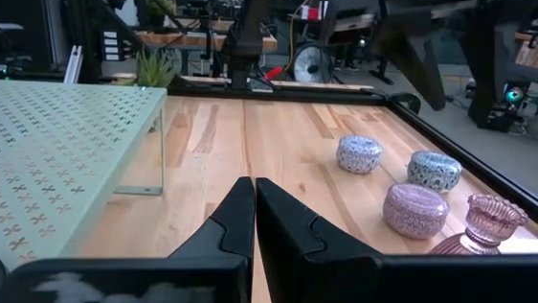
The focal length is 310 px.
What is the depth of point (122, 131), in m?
0.24
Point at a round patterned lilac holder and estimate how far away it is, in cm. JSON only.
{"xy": [415, 208], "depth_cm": 33.2}
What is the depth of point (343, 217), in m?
0.37
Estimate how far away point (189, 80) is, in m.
0.83
